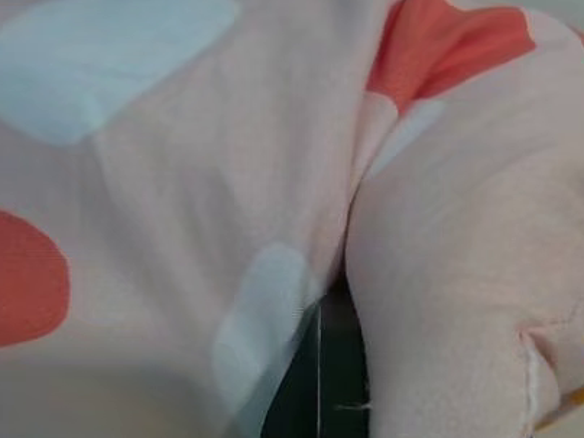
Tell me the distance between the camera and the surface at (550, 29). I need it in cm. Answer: ~14.5 centimetres
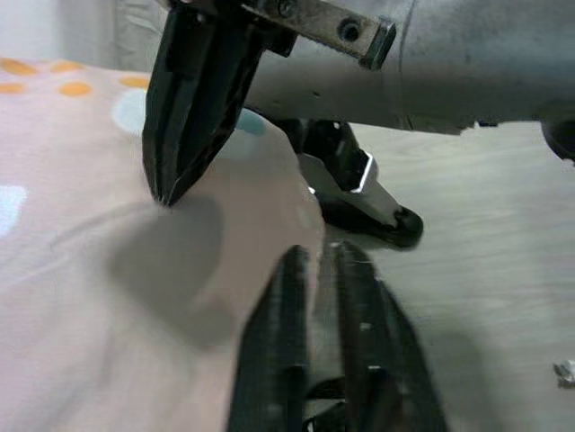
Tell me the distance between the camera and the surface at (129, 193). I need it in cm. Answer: ~14.9 centimetres
